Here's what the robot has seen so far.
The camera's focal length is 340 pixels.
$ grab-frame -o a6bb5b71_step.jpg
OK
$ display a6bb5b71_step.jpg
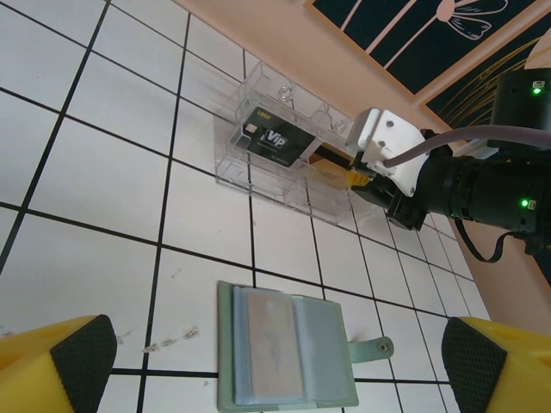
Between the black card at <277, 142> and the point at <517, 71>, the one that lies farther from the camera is the black card at <277, 142>.
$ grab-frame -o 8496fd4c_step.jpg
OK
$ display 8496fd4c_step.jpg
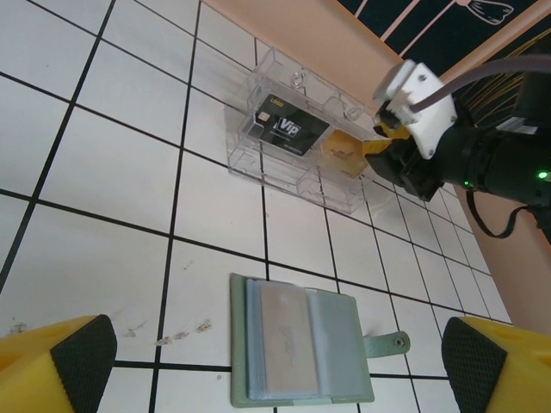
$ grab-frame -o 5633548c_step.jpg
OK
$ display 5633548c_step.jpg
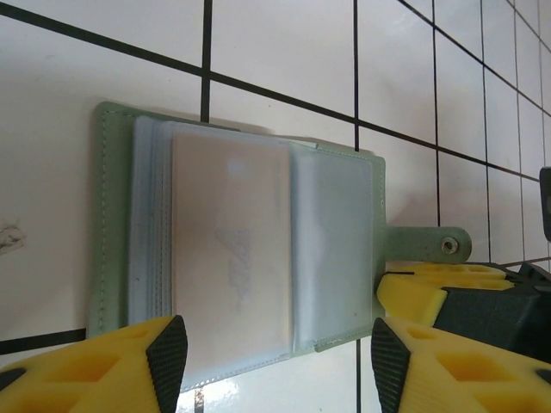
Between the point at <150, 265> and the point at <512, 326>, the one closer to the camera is the point at <150, 265>.
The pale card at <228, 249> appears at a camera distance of 13.4cm.
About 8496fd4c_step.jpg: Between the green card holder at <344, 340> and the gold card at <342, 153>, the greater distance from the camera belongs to the gold card.
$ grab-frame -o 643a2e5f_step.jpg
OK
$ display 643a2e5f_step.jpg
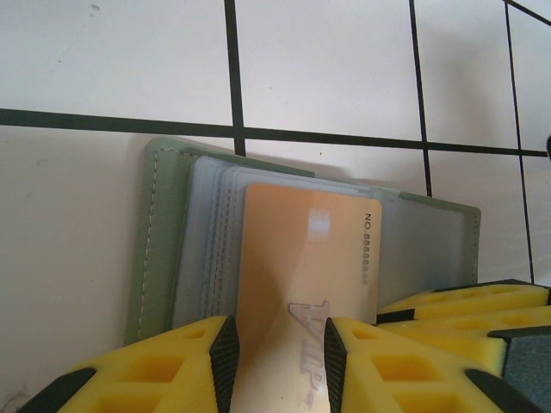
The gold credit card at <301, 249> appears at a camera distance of 10.6cm.
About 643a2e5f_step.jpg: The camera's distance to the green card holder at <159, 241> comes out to 9.3cm.
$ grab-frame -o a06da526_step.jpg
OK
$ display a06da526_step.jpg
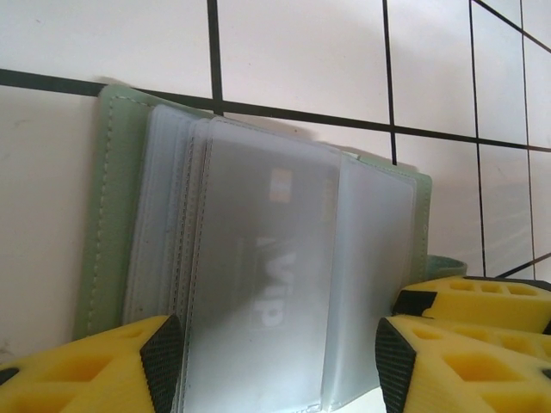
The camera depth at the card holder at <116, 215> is 9.3cm.
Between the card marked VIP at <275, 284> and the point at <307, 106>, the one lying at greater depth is the point at <307, 106>.
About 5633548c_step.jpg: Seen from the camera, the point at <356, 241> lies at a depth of 18.6cm.
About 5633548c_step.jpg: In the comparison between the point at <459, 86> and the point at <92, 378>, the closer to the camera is the point at <92, 378>.
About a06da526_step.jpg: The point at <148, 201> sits 9.6cm from the camera.
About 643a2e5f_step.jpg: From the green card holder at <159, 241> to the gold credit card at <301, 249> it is 4.2cm.
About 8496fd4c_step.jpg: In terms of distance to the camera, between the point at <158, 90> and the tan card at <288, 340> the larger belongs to the point at <158, 90>.
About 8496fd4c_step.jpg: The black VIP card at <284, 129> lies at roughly 38.2cm from the camera.
